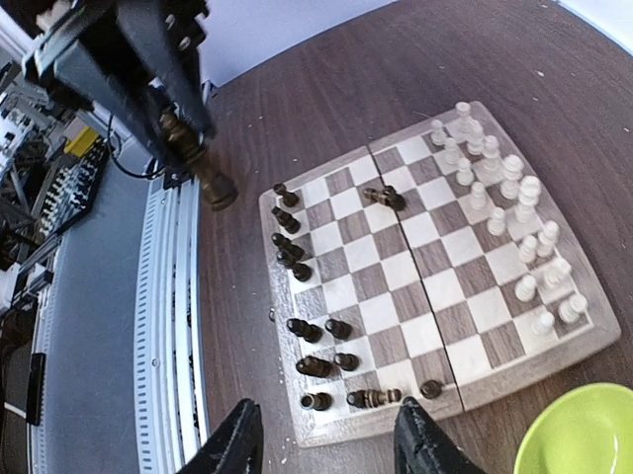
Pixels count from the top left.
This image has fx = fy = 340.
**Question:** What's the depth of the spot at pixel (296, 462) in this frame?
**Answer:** roughly 265 mm

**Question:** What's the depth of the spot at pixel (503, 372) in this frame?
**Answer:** roughly 213 mm

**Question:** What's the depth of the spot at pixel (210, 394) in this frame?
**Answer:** roughly 334 mm

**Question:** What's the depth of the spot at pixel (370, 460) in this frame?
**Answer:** roughly 243 mm

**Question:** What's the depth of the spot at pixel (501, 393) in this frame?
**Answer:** roughly 207 mm

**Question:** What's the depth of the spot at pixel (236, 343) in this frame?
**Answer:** roughly 352 mm

